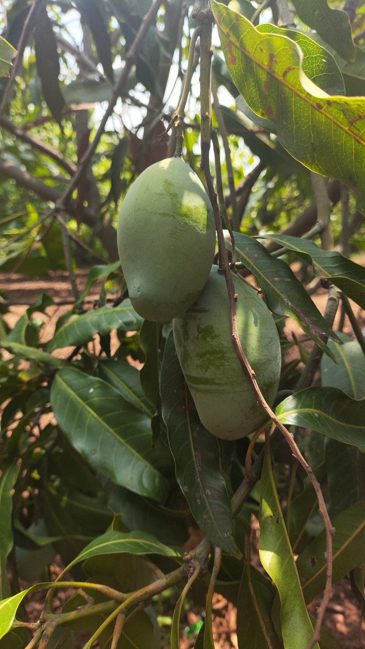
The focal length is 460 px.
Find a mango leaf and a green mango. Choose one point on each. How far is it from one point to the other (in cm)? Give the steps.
Mango leaf: pixel (194, 454), depth ≈ 35.8 cm
Green mango: pixel (222, 359), depth ≈ 29.5 cm
Gap in the image plane ≈ 8.0 cm
Depth gap = 35.8 − 29.5 = 6.3 cm
Straight-line distance = √(gap in the image plane² + depth gap²) = √(8.0² + 6.3²) = 10.2 cm
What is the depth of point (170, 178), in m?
0.284
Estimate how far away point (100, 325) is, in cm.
50.4
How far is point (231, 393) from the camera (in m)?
0.297
